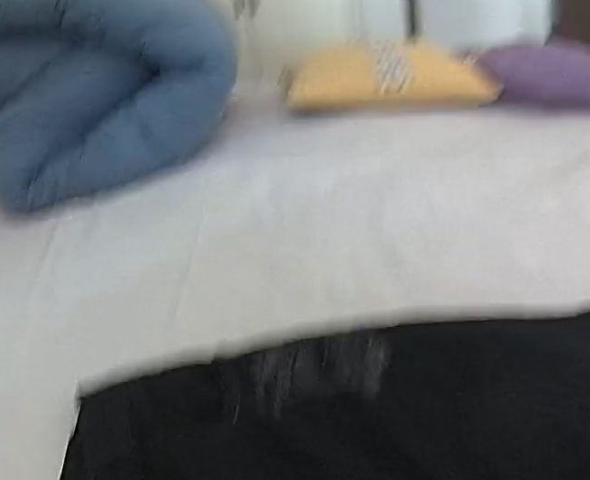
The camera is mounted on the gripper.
<question>Of the two, pixel (x=341, y=347) and the white bed near (x=331, y=225), which is closest to the camera? Reply in plain English.</question>
<answer>Pixel (x=341, y=347) is nearer.</answer>
<question>camera to pixel (x=144, y=309) distance pls
In centimetres, please. Round it. Reply in plain English.</question>
<answer>The camera is 52cm from pixel (x=144, y=309).</answer>
<question>Is pixel (x=37, y=4) farther from the camera than pixel (x=219, y=387)? Return a boolean.</question>
<answer>true</answer>
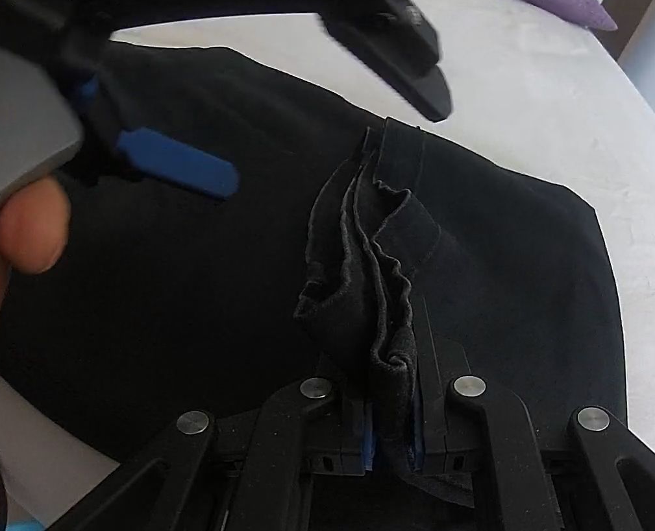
<question>Of the two, pixel (x=362, y=461) and pixel (x=321, y=325), which is closest to the camera? Reply in plain English.</question>
<answer>Pixel (x=362, y=461) is nearer.</answer>
<question>camera to pixel (x=326, y=452) distance pls
In centimetres, please. Round it. Reply in plain English.</question>
<answer>The camera is 8cm from pixel (x=326, y=452).</answer>
<question>Is pixel (x=226, y=491) farther from the camera than pixel (x=430, y=356)? Return a boolean.</question>
<answer>false</answer>
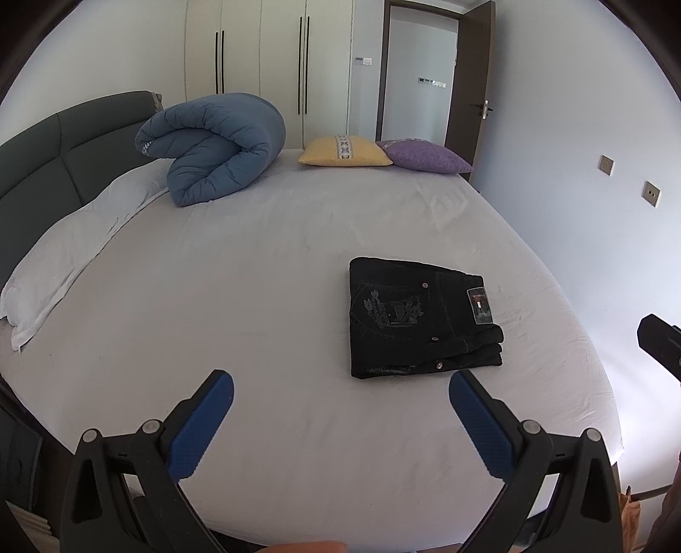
<question>Of the two, the purple cushion near (x=426, y=155) and the rolled blue duvet near (x=213, y=149), which is closest to the camera? Reply in plain English.</question>
<answer>The rolled blue duvet is nearer.</answer>
<question>camera to the yellow cushion near (x=345, y=151) distance pls
In centimetres, please. Round it. Reply in plain English.</question>
<answer>The camera is 108cm from the yellow cushion near (x=345, y=151).</answer>
<question>Is pixel (x=448, y=182) farther from the camera than the bed near (x=264, y=298)? Return a boolean.</question>
<answer>true</answer>
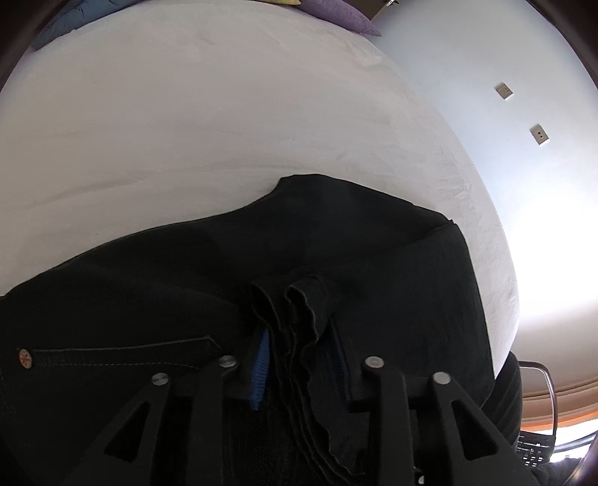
<question>Of the two, the white bed near (x=186, y=111) and pixel (x=405, y=98), which is closest to the camera? Reply in plain English.</question>
<answer>The white bed near (x=186, y=111) is nearer.</answer>
<question>camera to pixel (x=329, y=145) distance pls
In centimetres, please. Round it. Reply in plain English.</question>
<answer>The camera is 20cm from pixel (x=329, y=145).</answer>
<question>Is pixel (x=327, y=76) farther from the camera than pixel (x=173, y=349)? Return a boolean.</question>
<answer>true</answer>
